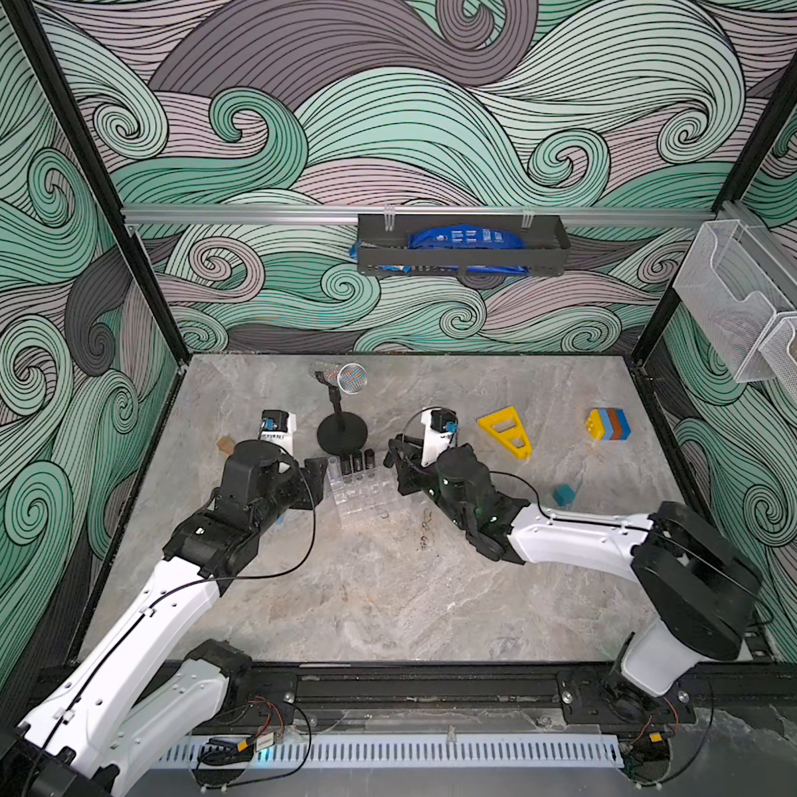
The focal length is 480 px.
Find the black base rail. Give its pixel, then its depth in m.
(269, 690), 0.736 m
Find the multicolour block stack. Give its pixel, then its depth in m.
(600, 423), 1.065 m
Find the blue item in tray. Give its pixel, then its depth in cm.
(453, 237), 94.5 cm
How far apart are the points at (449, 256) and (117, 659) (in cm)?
78.2
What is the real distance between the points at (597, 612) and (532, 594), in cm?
11.1
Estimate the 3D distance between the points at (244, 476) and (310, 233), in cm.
63.8
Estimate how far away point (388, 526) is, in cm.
93.8
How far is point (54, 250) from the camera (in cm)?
80.9
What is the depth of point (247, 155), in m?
0.91
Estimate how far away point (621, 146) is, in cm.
89.3
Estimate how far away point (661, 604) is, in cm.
47.0
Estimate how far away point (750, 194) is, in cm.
90.5
